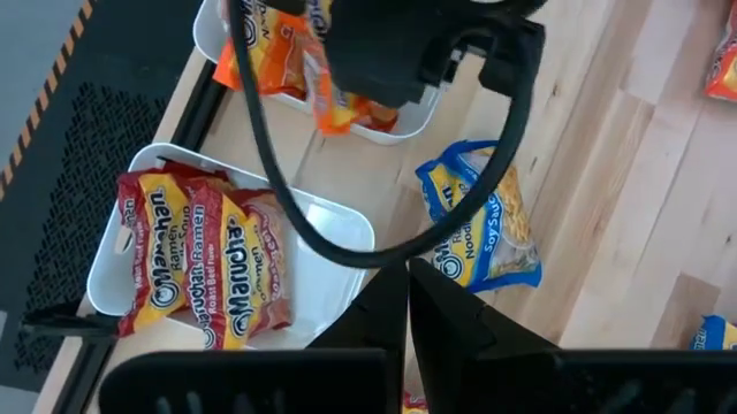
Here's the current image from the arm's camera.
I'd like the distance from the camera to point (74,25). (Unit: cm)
Roughly 121.0 centimeters from the viewpoint.
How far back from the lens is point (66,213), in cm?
The camera is 63.3 centimeters from point (66,213).
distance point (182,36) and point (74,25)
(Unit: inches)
approx 34.1 inches
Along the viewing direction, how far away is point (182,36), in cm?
I'd estimate 68.6 centimeters.
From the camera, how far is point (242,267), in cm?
Maybe 26.9 centimeters.
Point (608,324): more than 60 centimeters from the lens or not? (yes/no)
No.
